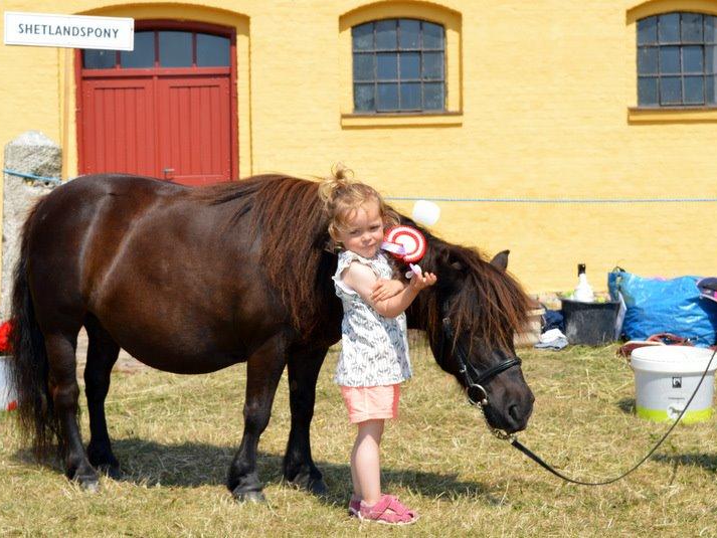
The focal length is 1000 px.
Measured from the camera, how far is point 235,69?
11630mm

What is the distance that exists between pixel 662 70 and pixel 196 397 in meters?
7.49

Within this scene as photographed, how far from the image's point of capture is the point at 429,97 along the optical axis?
11.8 m

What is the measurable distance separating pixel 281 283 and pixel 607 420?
277 cm

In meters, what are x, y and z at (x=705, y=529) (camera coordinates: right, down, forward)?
(1.41, 1.06, 4.09)

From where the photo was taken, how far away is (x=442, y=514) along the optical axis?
169 inches

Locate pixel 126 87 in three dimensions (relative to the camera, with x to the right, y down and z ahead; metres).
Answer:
(-2.71, -2.11, 11.64)

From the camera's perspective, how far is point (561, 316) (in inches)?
367

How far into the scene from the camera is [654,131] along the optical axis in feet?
38.3

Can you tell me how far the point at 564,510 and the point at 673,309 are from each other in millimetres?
4787

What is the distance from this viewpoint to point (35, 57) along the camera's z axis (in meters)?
11.4

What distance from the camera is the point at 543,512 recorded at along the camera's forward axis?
433 centimetres

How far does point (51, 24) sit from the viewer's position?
26.7 feet

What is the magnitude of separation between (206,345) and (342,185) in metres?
1.05

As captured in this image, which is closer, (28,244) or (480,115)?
(28,244)

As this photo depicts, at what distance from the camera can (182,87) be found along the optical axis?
1168 cm

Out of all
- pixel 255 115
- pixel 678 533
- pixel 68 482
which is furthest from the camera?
pixel 255 115

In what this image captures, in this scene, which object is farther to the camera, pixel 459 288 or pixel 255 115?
pixel 255 115

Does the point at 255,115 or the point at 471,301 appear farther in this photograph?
the point at 255,115

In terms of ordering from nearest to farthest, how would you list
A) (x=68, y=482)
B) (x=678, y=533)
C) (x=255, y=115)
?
(x=678, y=533), (x=68, y=482), (x=255, y=115)

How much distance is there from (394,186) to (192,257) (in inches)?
282

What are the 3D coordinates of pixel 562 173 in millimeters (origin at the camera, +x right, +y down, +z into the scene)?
(2373, -1111, 11682)

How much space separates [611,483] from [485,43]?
766 centimetres
